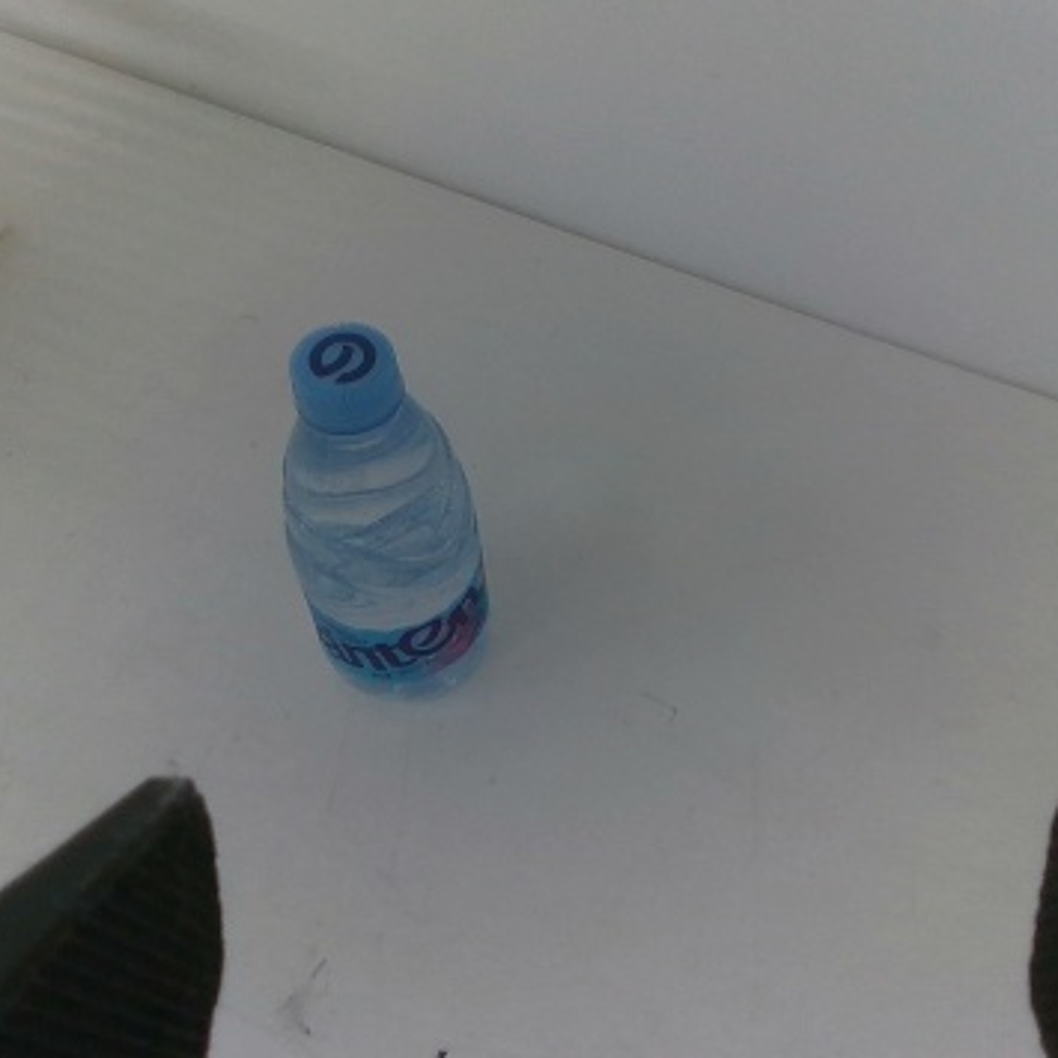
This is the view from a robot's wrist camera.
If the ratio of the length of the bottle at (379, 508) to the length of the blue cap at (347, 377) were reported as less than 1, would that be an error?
yes
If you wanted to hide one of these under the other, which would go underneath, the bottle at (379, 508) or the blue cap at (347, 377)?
the blue cap
